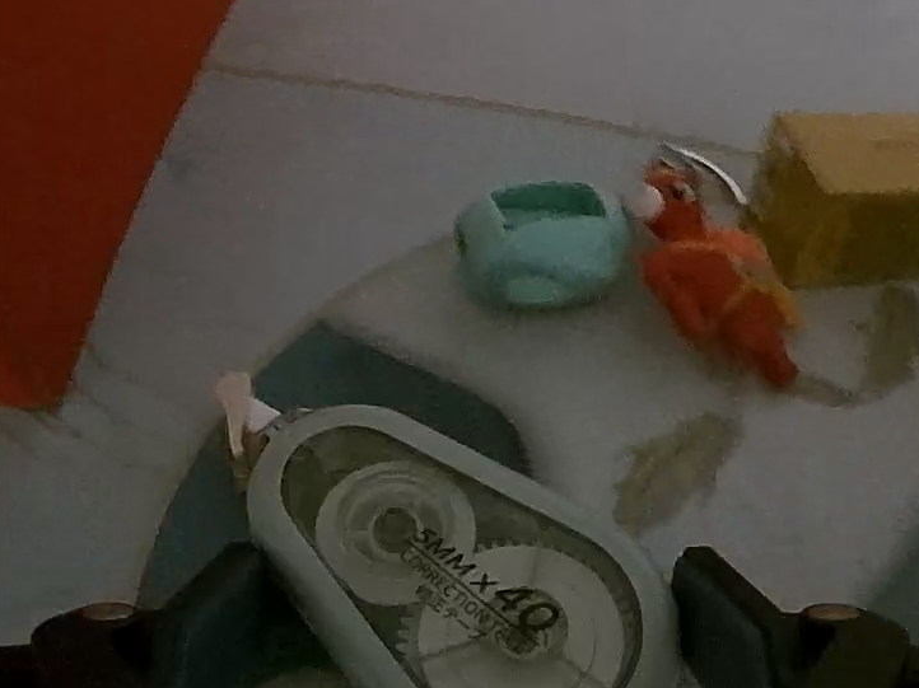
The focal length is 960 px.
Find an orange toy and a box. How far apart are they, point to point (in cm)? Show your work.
Orange toy: at (717, 284), depth ≈ 19.3 cm
Box: at (858, 197), depth ≈ 19.5 cm
Offset in the image plane ≈ 3.9 cm
Depth offset = 19.5 − 19.3 = 0.2 cm
Straight-line distance = √(offset in the image plane² + depth offset²) = √(3.9² + 0.2²) = 3.9 cm
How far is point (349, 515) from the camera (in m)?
0.150
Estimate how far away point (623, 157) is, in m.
0.241
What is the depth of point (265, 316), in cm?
20.2
